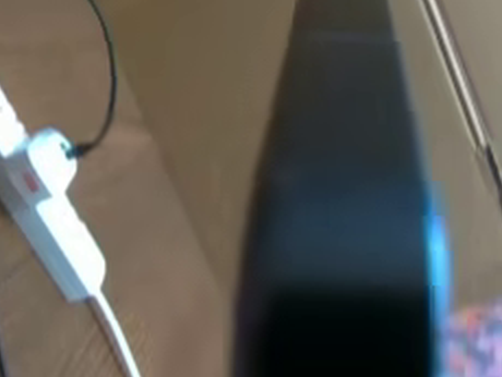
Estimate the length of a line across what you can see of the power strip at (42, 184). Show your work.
Real size ≈ 6.5 cm
Opposite edges: (7, 208), (74, 163)
Size in pixels = √((74 − 7)² + (208 − 163)²) = 81 px
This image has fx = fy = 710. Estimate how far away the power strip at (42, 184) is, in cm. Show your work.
Distance = focal length × real size ÷ size in pixels = 710 × 6.5 ÷ 81 = 57.0 cm
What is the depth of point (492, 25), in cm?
97.7
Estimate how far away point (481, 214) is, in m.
1.03
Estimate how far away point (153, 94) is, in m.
1.03
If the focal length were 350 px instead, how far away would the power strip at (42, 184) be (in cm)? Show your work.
Distance = focal length × real size ÷ size in pixels = 350 × 6.5 ÷ 81 = 28.1 cm
